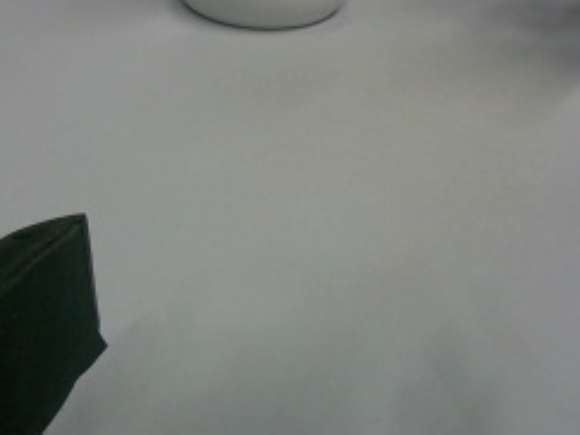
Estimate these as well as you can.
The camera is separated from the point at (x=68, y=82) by 26.7 centimetres.
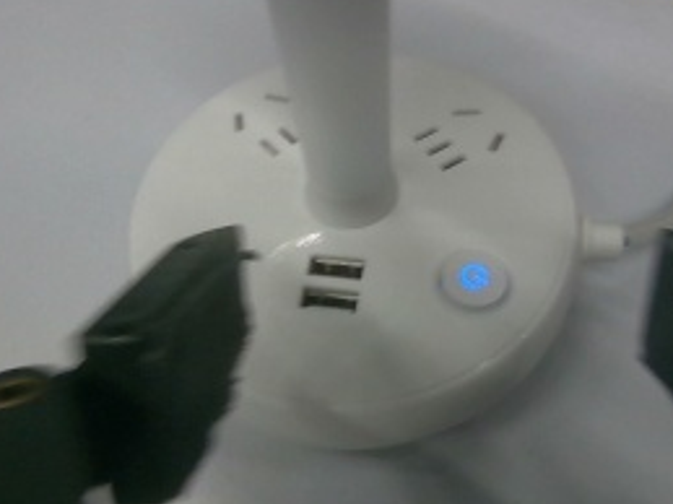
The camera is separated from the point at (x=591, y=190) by 17.7 centimetres.
